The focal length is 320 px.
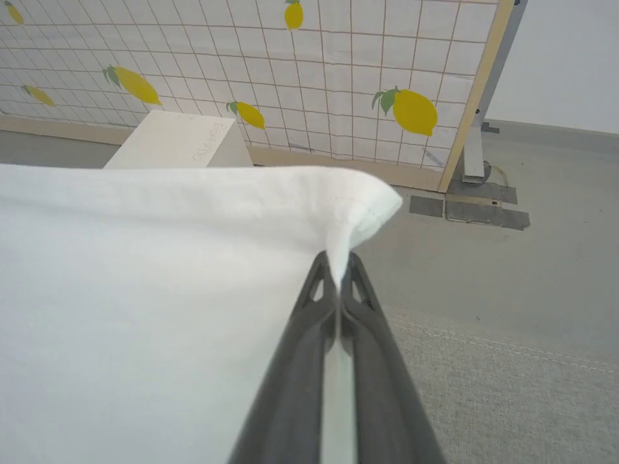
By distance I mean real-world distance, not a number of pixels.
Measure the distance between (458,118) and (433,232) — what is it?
22.8 centimetres

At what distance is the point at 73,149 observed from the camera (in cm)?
95.6

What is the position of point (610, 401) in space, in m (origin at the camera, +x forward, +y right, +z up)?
(0.178, 0.186, -0.105)

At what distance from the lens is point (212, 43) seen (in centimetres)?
56.6

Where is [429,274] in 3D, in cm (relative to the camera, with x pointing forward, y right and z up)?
(60.1, 23.3, -8.3)

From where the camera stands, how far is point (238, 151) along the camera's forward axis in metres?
0.737

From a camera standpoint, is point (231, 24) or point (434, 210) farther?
point (434, 210)

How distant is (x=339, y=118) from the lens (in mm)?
619

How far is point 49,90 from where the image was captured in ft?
2.641

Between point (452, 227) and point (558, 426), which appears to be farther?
point (452, 227)

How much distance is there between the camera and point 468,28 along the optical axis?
42.2cm

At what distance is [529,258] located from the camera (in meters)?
0.588

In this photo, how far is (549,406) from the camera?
0.180 metres

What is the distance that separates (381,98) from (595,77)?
1.430 ft

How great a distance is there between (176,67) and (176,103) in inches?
3.82

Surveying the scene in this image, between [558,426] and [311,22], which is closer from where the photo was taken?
[558,426]

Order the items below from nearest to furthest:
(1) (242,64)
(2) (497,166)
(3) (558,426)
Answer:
(3) (558,426) → (1) (242,64) → (2) (497,166)

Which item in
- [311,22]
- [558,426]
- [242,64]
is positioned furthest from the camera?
[242,64]

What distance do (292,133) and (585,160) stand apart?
27.02 inches

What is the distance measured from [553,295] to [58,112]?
1.252 metres

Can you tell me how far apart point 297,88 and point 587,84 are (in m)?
0.576

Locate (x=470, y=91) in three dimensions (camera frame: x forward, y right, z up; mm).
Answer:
(492, 260, 228)

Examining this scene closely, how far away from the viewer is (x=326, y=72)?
546 mm
